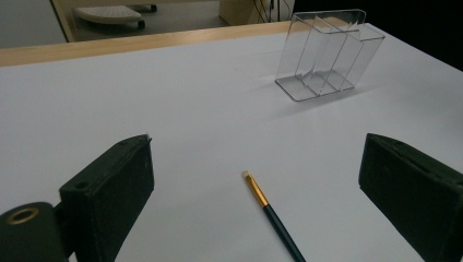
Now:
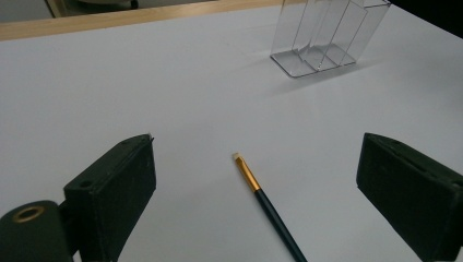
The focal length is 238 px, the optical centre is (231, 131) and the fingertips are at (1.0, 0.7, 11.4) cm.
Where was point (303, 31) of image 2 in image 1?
[306, 57]
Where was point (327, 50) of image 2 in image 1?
[327, 76]
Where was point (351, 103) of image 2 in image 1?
[350, 125]
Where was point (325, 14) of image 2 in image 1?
[327, 43]
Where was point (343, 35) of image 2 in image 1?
[343, 62]
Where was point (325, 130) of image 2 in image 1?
[327, 150]
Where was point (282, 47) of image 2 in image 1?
[286, 72]
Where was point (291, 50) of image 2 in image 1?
[294, 76]
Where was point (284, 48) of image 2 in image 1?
[288, 73]
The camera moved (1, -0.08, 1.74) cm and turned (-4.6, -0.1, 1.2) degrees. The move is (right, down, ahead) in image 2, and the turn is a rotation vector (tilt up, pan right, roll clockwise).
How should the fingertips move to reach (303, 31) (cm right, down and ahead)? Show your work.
In image 1: (306, 57)
Lens distortion: small
Corrected for the turn = (306, 57) rotated by (4.6, 0.1, -1.2) degrees = (307, 34)
Shift in x = 307 − 303 = 4 px, too small to triangulate
Estimated depth ≈ 26.9 cm
Right of the camera = (x − centre x) × depth ÷ focal length = (303 − 231) × 26.9 ÷ 238 = 8.1 cm
Down from the camera = (y − centre y) × depth ÷ focal length = (31 − 131) × 26.9 ÷ 238 = -11.3 cm
From the fingertips = (right, down, depth) − fingertips = (8.1, -11.3, 26.9) − (1.0, 0.7, 11.4) = (7.1, -12.0, 15.5) cm
Between the fingers? no
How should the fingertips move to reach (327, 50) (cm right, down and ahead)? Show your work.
In image 1: (327, 76)
Lens distortion: small
Corrected for the turn = (327, 76) rotated by (4.6, 0.1, -1.2) degrees = (328, 53)
Shift in y = 53 − 50 = 3 px, too small to triangulate
Estimated depth ≈ 29.8 cm
Right of the camera = (x − centre x) × depth ÷ focal length = (327 − 231) × 29.8 ÷ 238 = 12.0 cm
Down from the camera = (y − centre y) × depth ÷ focal length = (50 − 131) × 29.8 ÷ 238 = -10.1 cm
From the fingertips = (right, down, depth) − fingertips = (12.0, -10.1, 29.8) − (1.0, 0.7, 11.4) = (11.0, -10.8, 18.4) cm
Between the fingers? no
